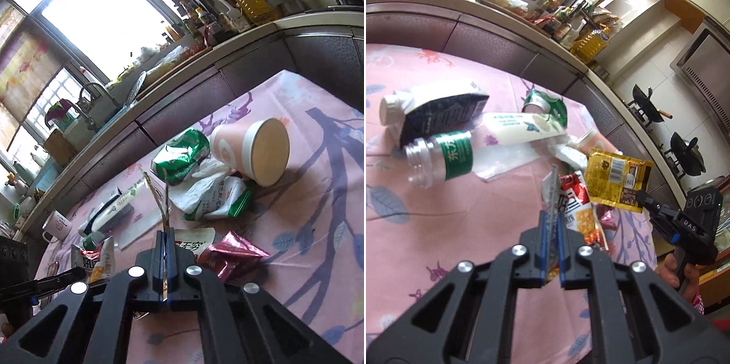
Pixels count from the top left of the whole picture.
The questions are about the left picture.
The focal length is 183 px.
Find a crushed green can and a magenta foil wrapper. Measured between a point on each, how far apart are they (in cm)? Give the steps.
Crushed green can: pixel (182, 156), depth ≈ 28.8 cm
Magenta foil wrapper: pixel (235, 255), depth ≈ 14.4 cm
Gap across the image ≈ 11.5 cm
Depth gap = 28.8 - 14.4 = 14.4 cm
Distance = sqrt(gap across the image^2 + depth gap^2) = sqrt(11.5^2 + 14.4^2) = 18.4 cm
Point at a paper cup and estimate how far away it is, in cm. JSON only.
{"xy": [256, 150], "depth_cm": 15.4}
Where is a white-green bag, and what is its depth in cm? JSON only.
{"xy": [217, 198], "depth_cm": 21.5}
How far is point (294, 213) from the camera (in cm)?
14.9
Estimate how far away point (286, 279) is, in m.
0.12
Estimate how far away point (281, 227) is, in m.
0.15
